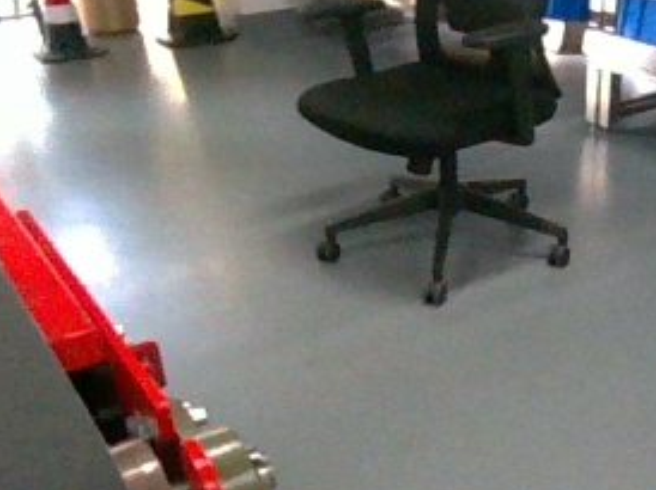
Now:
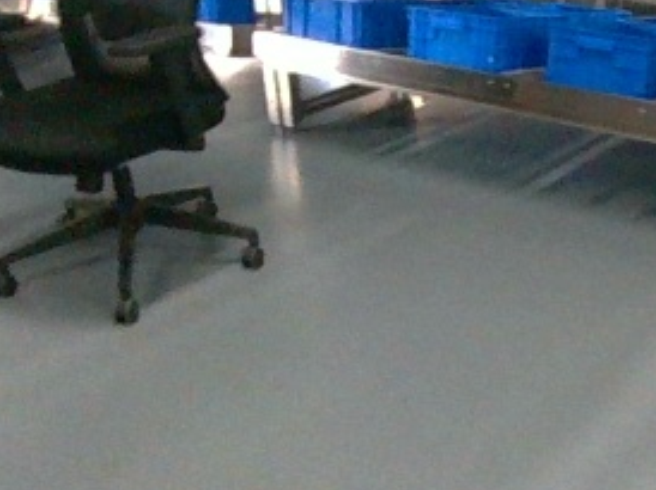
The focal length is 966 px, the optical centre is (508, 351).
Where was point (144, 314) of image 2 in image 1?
[452, 298]
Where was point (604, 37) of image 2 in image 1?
out of view
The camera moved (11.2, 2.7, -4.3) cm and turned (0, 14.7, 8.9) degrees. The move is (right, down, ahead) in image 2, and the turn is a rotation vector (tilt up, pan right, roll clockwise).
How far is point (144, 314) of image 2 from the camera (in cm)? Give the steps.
Same point in image 1: (452, 298)
Lens distortion: small
Corrected for the turn = (452, 298) rotated by (0, -14.7, -8.9) degrees = (187, 325)
Parallax in x = 187 - 144 = 43 px
Pixels from centre = 187 - 508 = -321 px
Depth = (focal length * move right - pixels from centre * move ahead) / parallax = (966 * 11.2 - (-321) * (-4.3)) / 43 = (10819.2 - 1380.3) / 43 = 9438.9 / 43 = 219.5 cm
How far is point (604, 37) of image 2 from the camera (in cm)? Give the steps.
Same point in image 1: out of view, so can't triangulate
Depth by eye ≈ 247.7 cm
